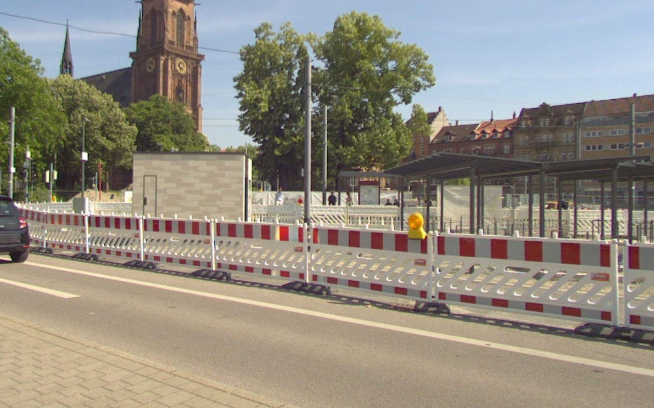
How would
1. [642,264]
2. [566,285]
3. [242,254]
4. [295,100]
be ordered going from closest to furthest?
[642,264]
[566,285]
[242,254]
[295,100]

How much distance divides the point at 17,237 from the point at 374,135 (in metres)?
46.6

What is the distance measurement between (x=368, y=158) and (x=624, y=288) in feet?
156

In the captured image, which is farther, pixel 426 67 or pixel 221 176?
pixel 426 67

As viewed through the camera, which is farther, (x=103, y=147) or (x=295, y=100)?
(x=103, y=147)

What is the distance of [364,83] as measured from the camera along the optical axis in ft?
194

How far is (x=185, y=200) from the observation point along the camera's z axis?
1731 cm

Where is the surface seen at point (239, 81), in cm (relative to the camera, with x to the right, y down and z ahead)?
(-1006, -1378, 6201)

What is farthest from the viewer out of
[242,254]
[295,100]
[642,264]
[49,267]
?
[295,100]

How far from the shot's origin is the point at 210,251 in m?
16.4

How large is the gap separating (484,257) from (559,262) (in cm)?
88

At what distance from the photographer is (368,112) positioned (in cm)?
5379

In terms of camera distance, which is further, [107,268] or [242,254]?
[242,254]

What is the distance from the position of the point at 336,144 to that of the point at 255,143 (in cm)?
939

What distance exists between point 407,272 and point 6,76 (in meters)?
60.4

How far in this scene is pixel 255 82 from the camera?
63.8m

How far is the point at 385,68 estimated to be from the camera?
5701 cm

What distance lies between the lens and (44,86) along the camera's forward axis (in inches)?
2209

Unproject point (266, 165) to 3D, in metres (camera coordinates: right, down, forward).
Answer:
(-6.66, -4.01, 59.31)

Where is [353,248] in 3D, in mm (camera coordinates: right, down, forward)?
(396, 677, 8904)

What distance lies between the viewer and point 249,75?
213 feet

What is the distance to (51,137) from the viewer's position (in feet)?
186

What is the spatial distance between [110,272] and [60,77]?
64171 mm
